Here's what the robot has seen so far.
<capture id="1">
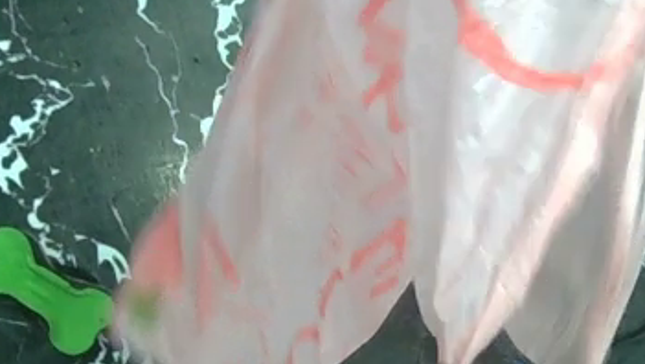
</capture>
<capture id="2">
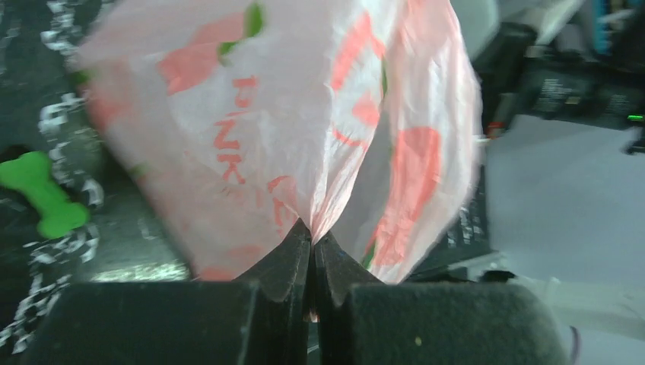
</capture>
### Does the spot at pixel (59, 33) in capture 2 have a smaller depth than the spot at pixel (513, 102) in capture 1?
no

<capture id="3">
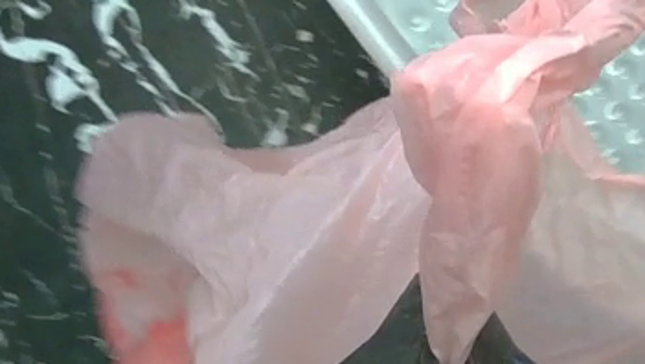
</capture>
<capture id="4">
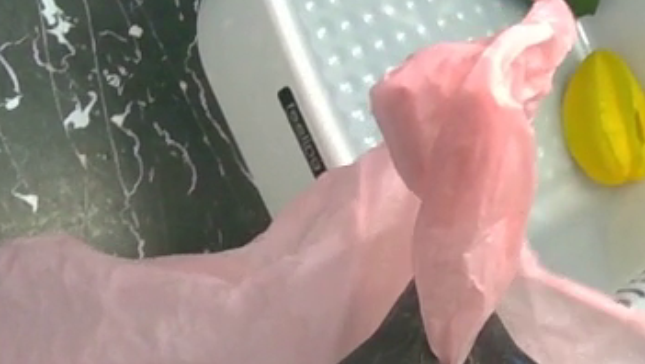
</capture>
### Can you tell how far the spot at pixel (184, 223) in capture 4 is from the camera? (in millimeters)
427

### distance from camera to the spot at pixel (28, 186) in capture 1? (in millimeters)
458

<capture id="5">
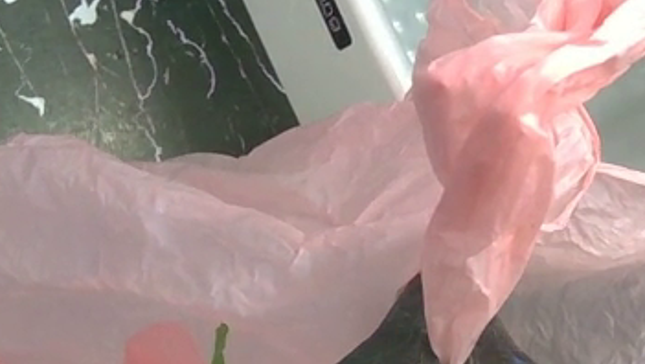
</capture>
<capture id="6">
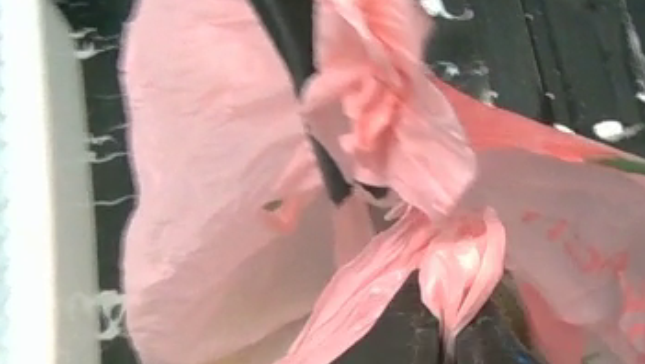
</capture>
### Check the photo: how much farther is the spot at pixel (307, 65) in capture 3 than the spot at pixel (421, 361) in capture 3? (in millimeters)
327

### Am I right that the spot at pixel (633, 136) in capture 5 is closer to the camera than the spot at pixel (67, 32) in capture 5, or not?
no

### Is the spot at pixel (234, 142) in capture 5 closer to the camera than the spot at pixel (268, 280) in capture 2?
no

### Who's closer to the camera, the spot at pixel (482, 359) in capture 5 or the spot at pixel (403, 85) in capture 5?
spot at pixel (482, 359) in capture 5

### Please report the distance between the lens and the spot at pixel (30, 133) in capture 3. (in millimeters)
429

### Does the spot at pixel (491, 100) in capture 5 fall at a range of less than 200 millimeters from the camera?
yes

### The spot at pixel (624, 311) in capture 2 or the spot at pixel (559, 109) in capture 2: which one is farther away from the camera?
spot at pixel (624, 311) in capture 2

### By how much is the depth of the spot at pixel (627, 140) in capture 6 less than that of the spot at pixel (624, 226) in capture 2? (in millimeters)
195

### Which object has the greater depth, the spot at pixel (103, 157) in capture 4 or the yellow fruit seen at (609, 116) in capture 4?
yellow fruit seen at (609, 116) in capture 4

